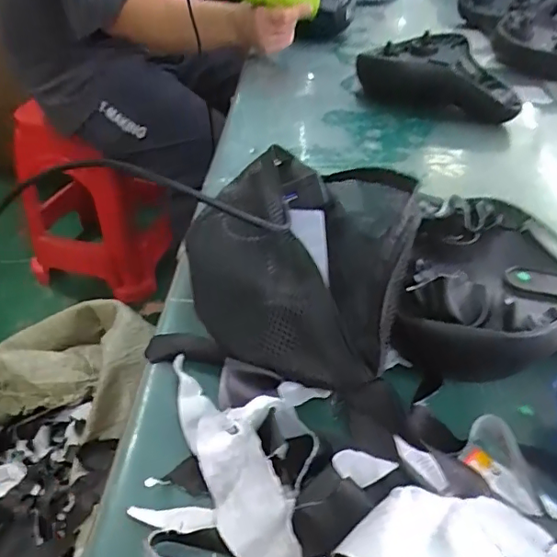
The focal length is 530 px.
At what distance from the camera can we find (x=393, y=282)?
0.370 m

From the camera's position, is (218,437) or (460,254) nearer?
(218,437)

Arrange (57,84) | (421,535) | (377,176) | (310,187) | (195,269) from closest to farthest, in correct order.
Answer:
1. (421,535)
2. (195,269)
3. (310,187)
4. (377,176)
5. (57,84)

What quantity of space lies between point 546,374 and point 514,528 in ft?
0.456

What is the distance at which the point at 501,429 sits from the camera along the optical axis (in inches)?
13.40

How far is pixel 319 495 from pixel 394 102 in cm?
67.0

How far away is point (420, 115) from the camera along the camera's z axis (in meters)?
0.807

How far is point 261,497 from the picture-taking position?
12.34 inches

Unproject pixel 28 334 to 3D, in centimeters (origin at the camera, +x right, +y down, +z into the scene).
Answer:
(-41.4, 9.2, 88.3)

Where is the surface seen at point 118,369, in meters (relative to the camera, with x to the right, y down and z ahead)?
(-0.218, 0.124, 0.724)

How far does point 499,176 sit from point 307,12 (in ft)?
1.456

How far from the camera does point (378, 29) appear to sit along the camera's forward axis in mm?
1267

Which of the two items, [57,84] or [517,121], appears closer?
[517,121]

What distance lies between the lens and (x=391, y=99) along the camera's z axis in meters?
0.824

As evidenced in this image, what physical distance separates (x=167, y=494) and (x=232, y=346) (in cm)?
11.7

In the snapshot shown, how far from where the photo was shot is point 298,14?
881 mm

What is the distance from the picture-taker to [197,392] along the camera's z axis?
38.2 cm

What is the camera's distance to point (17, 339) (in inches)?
34.92

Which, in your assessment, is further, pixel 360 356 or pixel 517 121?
pixel 517 121

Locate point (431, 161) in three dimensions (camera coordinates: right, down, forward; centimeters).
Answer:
(19.0, -14.6, 66.3)

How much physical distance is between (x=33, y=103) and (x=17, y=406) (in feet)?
2.805

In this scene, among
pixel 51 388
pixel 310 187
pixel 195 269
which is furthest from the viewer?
pixel 51 388

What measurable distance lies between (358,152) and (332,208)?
0.189 metres
